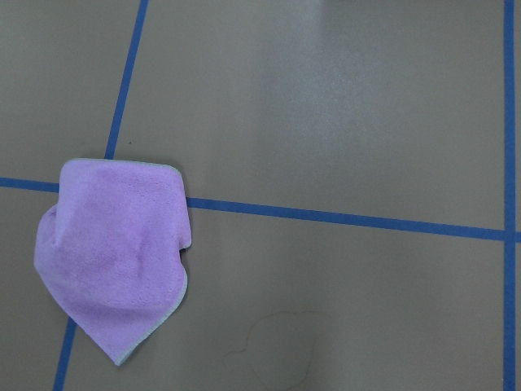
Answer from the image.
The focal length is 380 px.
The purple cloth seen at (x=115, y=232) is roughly 12.8 centimetres across.
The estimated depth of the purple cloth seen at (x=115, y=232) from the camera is 33.1 centimetres.
